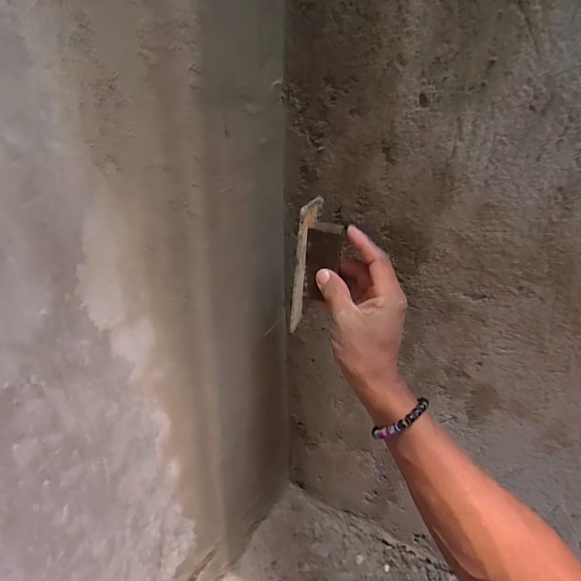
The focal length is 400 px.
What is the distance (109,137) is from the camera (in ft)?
0.824

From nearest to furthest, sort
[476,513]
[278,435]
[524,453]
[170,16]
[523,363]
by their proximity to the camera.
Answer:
1. [170,16]
2. [476,513]
3. [523,363]
4. [524,453]
5. [278,435]

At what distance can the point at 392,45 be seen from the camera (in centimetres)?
31.7

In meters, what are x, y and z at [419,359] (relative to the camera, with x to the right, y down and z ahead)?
(0.151, 0.081, 0.473)

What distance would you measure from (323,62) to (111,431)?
0.360 m

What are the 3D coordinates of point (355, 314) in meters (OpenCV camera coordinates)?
(0.057, 0.021, 0.355)

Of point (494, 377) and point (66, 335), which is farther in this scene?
point (494, 377)

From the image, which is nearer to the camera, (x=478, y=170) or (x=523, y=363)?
(x=478, y=170)

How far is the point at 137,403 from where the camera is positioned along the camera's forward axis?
35.5 cm

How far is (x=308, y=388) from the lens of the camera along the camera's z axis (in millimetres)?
587

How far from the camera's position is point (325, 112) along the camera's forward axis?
1.208ft

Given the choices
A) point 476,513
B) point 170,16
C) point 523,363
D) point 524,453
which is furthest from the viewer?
point 524,453

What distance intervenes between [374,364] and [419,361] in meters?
0.152

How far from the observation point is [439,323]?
0.433 metres

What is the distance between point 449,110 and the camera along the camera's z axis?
1.062ft

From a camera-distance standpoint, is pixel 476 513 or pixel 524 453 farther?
pixel 524 453

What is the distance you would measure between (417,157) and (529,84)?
9.4cm

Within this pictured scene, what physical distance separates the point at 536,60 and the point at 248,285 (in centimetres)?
30.9

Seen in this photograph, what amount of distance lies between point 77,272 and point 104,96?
110mm

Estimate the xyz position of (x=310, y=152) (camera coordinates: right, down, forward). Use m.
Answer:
(0.019, -0.134, 0.394)

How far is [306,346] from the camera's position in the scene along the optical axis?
1.798 ft

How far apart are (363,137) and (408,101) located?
0.050 meters

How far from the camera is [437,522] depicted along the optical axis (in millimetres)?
338
